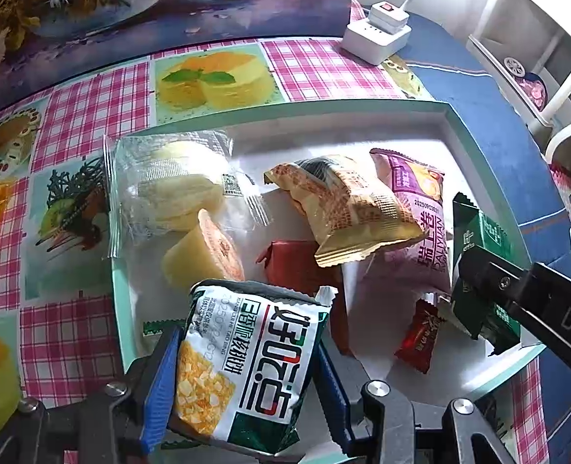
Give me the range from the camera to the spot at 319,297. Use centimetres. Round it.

12 centimetres.

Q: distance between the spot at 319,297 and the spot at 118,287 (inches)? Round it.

~4 inches

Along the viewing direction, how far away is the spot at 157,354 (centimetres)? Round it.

Maybe 8 centimetres.

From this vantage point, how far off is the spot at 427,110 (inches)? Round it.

Its depth is about 10 inches.

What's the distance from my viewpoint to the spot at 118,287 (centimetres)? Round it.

The depth is 15 centimetres.

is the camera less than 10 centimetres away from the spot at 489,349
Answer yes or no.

No.

